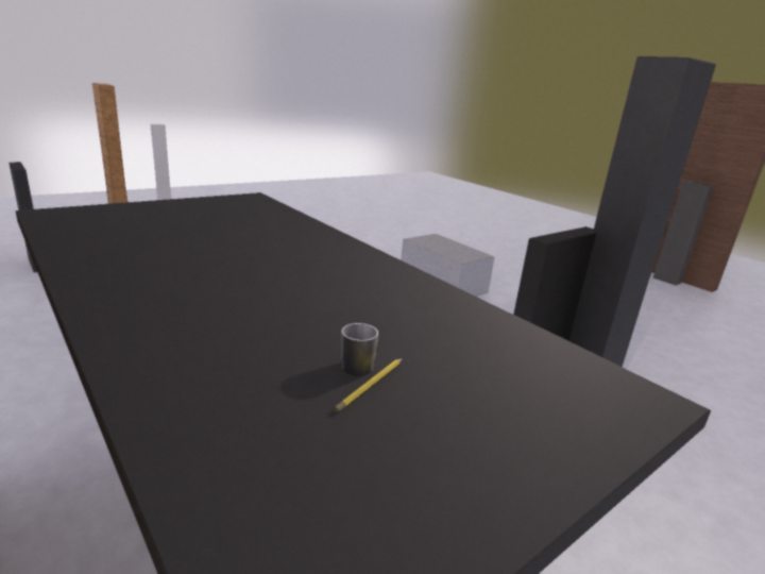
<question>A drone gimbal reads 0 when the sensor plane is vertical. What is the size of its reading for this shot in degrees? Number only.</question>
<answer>23</answer>
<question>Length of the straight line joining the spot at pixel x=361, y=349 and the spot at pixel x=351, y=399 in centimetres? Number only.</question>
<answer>6.6</answer>
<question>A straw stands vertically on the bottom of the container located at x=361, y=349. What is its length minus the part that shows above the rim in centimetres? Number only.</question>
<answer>4.9</answer>
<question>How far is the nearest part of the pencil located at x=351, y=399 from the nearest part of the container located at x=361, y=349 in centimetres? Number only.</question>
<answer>1.2</answer>
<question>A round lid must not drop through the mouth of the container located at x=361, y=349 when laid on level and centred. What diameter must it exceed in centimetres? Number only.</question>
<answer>4.3</answer>
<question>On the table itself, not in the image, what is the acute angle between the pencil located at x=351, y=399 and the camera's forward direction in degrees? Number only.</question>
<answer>31</answer>
